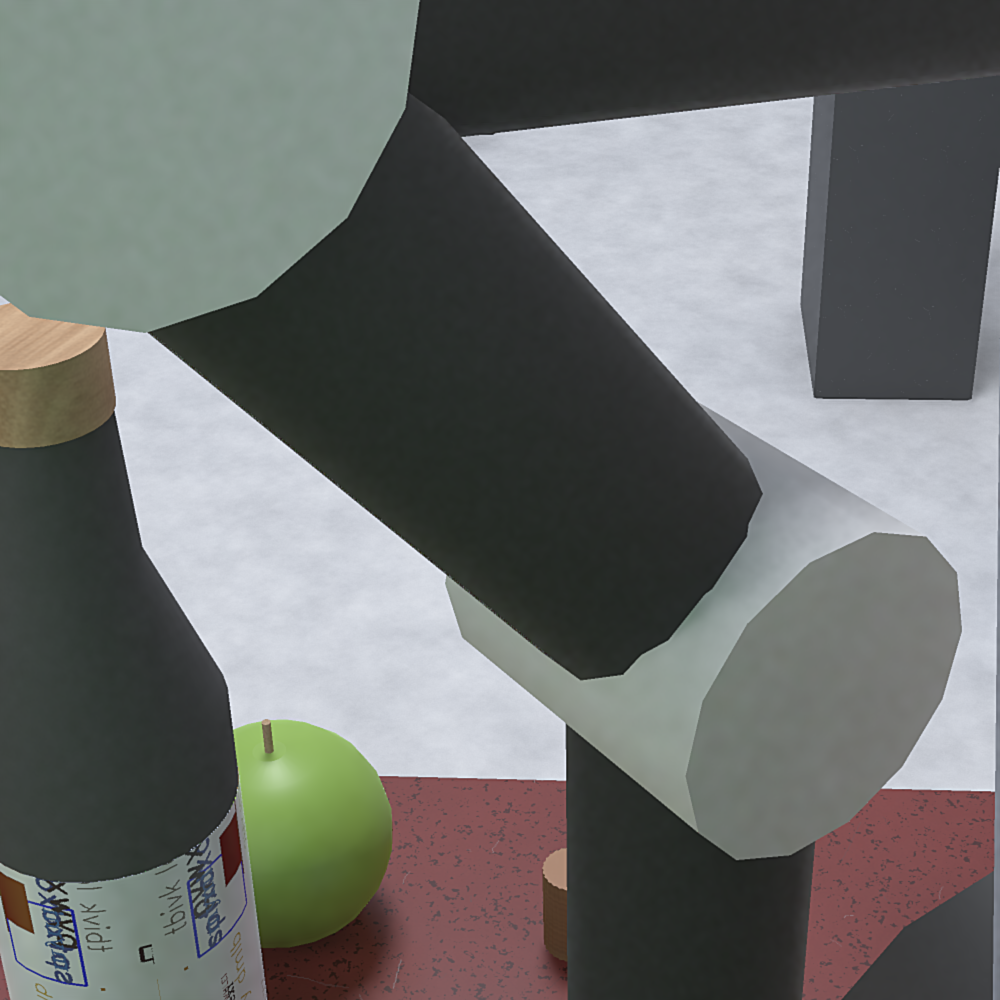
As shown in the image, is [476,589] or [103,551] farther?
[103,551]

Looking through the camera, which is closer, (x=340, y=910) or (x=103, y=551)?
(x=103, y=551)

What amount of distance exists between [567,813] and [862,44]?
0.523 feet

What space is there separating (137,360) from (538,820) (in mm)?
1726

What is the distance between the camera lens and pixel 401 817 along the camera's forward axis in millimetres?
600

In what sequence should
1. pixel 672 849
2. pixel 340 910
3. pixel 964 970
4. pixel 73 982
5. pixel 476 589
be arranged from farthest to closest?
pixel 340 910, pixel 73 982, pixel 672 849, pixel 476 589, pixel 964 970

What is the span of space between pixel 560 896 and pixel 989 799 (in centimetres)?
15.1

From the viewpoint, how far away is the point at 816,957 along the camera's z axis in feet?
1.793

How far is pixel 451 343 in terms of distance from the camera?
0.270m

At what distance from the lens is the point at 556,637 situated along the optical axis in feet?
1.082

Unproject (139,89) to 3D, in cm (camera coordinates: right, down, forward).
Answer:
(-4.0, -4.5, 21.3)

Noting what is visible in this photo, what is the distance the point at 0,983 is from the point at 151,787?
6.79 inches

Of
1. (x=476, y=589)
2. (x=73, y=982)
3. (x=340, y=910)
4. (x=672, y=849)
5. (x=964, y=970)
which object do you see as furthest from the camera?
(x=340, y=910)

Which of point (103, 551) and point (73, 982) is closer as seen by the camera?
point (103, 551)

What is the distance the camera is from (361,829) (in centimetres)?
53.2

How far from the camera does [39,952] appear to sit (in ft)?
1.406

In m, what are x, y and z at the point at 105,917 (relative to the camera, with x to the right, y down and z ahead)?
(-0.085, 0.090, 0.419)

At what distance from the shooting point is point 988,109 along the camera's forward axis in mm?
1941

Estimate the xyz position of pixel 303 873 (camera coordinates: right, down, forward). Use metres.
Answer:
(-0.053, 0.100, 0.521)

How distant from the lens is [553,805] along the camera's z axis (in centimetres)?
60.4

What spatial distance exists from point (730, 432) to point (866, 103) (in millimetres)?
1659

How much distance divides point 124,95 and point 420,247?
0.058 metres

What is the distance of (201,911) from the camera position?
43.2 centimetres
